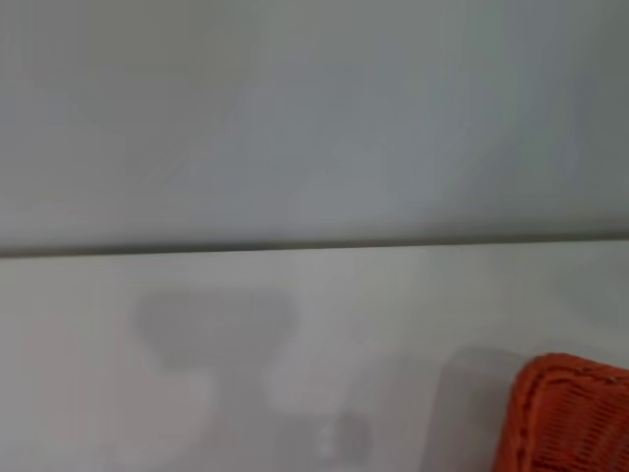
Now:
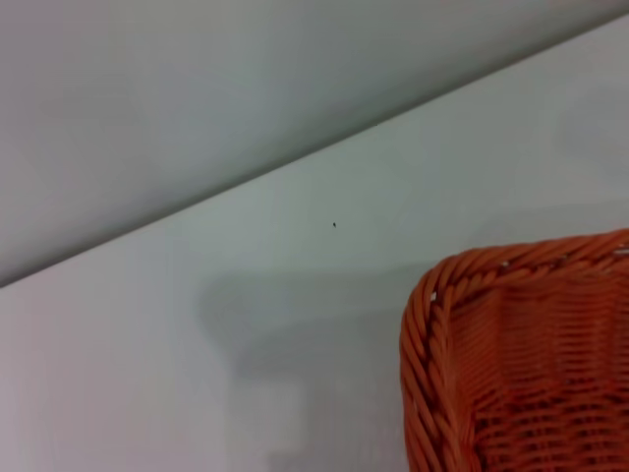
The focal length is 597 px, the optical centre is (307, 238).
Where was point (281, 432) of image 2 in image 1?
[378, 422]
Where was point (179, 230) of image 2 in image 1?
[341, 260]
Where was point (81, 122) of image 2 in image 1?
[339, 176]
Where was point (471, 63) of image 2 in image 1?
[572, 226]
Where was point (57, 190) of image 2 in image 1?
[290, 206]
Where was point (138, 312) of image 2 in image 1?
[300, 304]
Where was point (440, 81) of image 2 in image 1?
[547, 229]
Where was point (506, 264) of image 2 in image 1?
[581, 370]
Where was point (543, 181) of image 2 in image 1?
[599, 327]
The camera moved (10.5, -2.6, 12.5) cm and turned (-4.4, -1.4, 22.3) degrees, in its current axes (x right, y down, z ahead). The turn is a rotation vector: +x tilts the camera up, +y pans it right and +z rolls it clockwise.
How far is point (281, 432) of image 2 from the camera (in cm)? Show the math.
Same point in image 1: (378, 422)
Lens distortion: small
Corrected for the turn = (378, 422) rotated by (4.4, 1.4, -22.3) degrees = (446, 332)
Shift in x = 446 - 281 = 165 px
Pixels from centre = 446 - 307 = 139 px
Depth = (focal length · move right - pixels from centre · move ahead) / shift = (597 · 10.5 - 139 · 12.5) / 165 = (6268.5 - 1737.5) / 165 = 4531 / 165 = 27.5 cm
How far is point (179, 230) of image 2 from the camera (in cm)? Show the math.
Same point in image 1: (341, 260)
Lens distortion: small
Corrected for the turn = (341, 260) rotated by (4.4, 1.4, -22.3) degrees = (352, 198)
Shift in x = 352 - 179 = 173 px
Pixels from centre = 352 - 307 = 45 px
Depth = (focal length · move right - pixels from centre · move ahead) / shift = (597 · 10.5 - 45 · 12.5) / 173 = (6268.5 - 562.5) / 173 = 5706 / 173 = 33.0 cm
